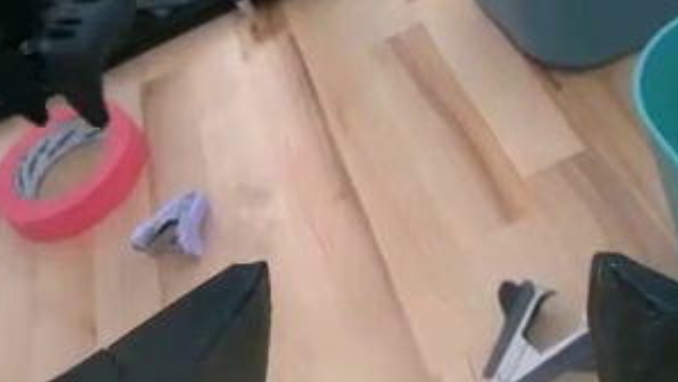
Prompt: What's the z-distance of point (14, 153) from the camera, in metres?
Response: 0.585 metres

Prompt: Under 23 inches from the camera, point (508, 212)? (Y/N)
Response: Y

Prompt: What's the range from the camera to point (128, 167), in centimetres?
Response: 54.1 centimetres

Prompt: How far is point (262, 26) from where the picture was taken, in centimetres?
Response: 61.8 centimetres

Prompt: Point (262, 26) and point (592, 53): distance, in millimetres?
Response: 285 millimetres

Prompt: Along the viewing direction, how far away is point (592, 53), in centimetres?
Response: 44.6 centimetres

